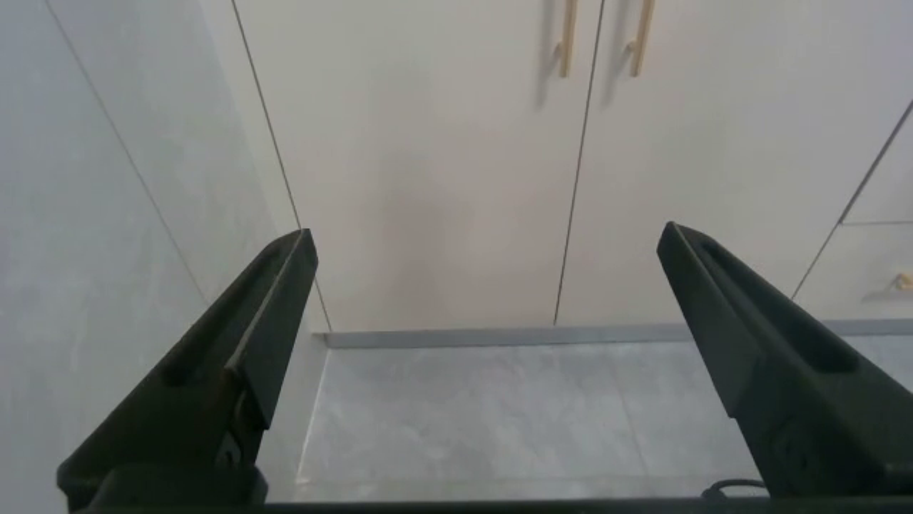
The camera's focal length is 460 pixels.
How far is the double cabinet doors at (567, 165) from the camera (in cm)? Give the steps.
True span ≈ 84.1 cm
Edges: (284, 165), (868, 165)
Span in the image = 868 - 284 = 584 px
Depth = focal length * true span / span in the image = 460 * 84.1 / 584 = 66.2 cm
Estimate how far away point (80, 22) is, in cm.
34.6
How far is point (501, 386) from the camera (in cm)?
87.7
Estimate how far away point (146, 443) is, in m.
0.065
